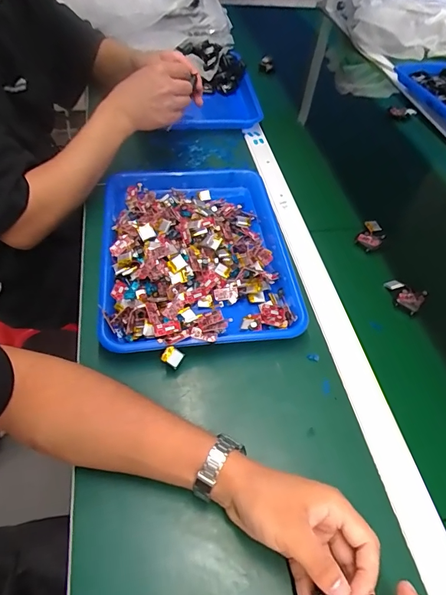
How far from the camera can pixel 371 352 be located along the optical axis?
0.546 m

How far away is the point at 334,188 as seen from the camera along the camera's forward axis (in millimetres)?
1889

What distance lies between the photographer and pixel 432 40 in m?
1.035

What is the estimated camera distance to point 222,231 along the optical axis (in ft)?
1.868

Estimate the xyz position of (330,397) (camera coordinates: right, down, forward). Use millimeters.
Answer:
(121, 113, 455)

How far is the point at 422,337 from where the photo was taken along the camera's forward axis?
525 millimetres

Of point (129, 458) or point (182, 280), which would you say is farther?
point (182, 280)

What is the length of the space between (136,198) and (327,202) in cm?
151.3

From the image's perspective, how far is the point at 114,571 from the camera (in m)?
0.346

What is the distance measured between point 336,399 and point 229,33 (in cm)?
86.0

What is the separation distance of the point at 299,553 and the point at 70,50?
2.839 feet

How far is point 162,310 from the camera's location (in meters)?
0.472

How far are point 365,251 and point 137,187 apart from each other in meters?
0.367

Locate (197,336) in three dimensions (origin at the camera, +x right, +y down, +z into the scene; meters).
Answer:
(-0.029, 0.044, 0.456)

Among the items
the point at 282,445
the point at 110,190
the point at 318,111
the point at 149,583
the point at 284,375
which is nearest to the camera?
the point at 149,583

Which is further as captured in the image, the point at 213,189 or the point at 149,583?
the point at 213,189

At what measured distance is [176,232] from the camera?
53.7 cm

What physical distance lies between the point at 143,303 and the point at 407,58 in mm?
1012

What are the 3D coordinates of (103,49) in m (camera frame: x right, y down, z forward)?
(-0.245, -0.507, 0.826)

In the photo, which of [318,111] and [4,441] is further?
[318,111]

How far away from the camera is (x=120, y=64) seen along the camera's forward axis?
844 mm

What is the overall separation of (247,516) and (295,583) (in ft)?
0.243

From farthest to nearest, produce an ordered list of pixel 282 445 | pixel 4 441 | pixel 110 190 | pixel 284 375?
pixel 4 441 > pixel 110 190 > pixel 284 375 > pixel 282 445
